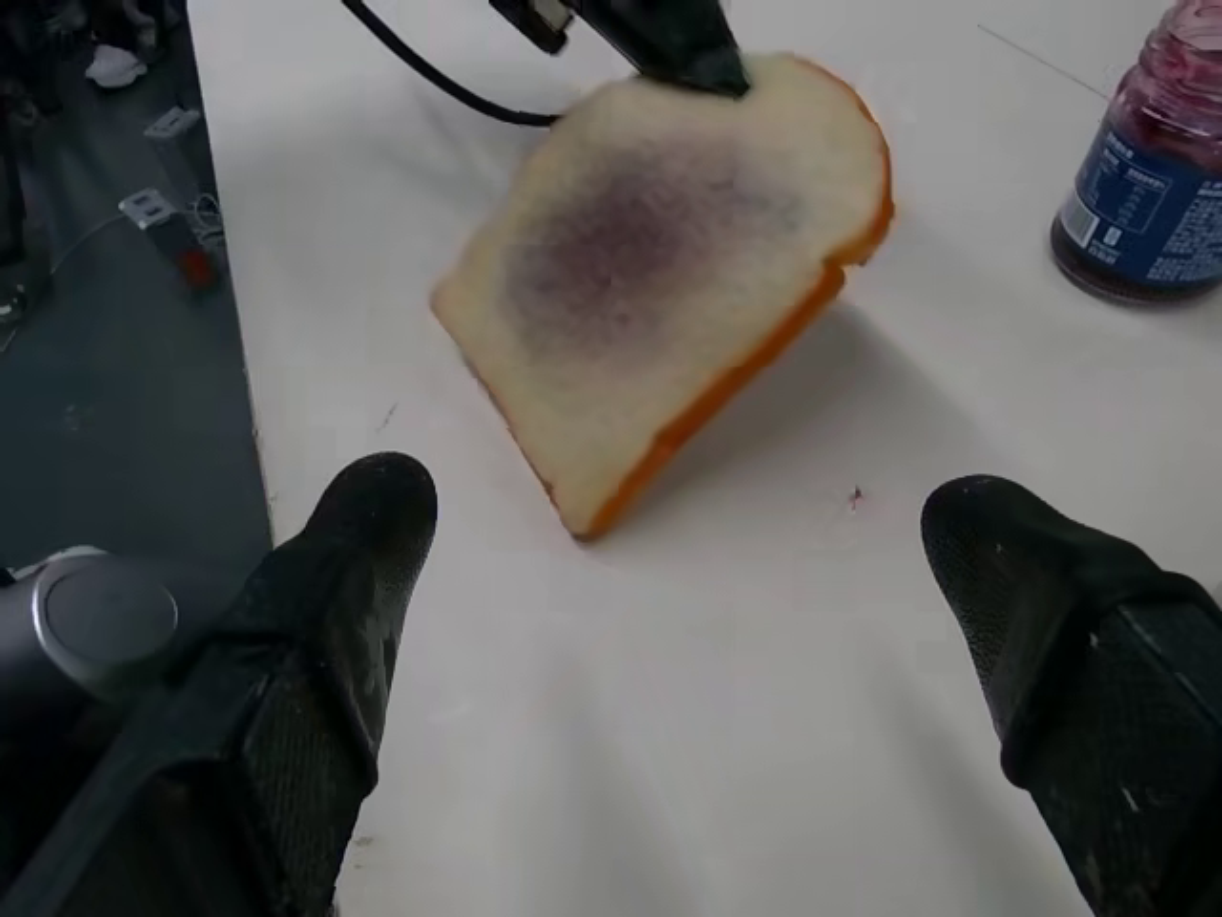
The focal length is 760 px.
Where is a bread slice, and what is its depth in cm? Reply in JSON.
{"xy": [680, 228], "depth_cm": 21.3}
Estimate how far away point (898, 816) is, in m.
0.169
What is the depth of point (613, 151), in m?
0.225
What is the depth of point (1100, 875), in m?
0.068
